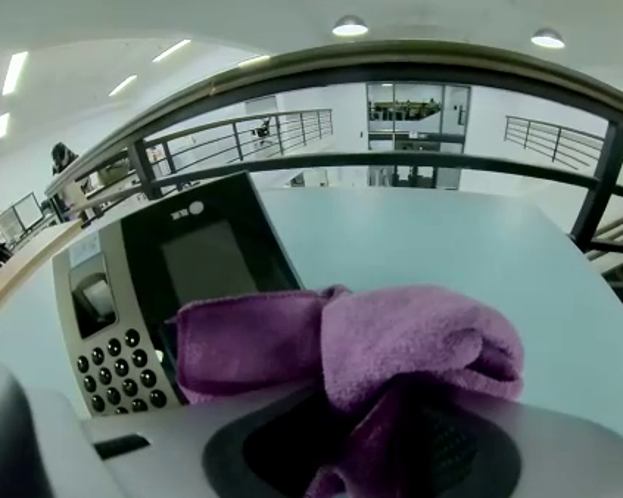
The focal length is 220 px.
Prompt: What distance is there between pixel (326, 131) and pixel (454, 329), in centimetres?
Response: 710.3 cm

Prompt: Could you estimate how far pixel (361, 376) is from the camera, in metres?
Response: 0.074 m

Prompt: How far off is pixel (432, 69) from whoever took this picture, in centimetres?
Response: 32.3 cm

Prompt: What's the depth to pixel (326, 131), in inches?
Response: 246.1 in

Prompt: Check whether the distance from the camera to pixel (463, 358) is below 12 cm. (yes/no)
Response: Yes

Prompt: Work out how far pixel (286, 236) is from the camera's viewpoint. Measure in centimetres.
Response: 29.5 cm

